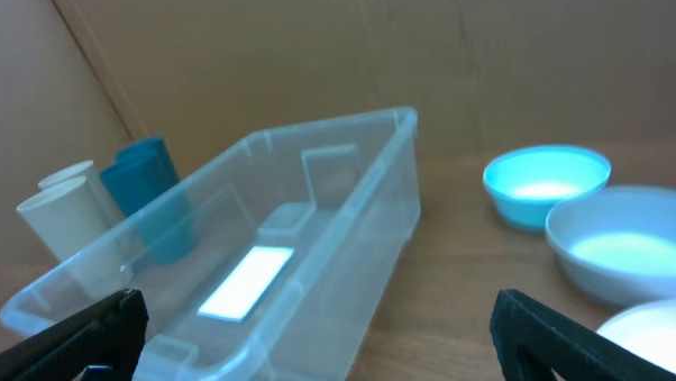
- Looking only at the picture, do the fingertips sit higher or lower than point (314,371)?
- In the picture, the fingertips appear higher than point (314,371).
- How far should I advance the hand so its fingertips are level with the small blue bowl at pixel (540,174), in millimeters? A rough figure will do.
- 336 millimeters or so.
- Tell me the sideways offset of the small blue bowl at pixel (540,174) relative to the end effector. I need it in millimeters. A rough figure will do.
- Should be 275 millimeters to the right.
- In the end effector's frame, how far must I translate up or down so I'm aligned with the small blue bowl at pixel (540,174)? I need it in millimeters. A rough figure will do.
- Move 111 millimeters down.
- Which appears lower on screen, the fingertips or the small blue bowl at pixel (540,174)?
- The fingertips are lower in the image.
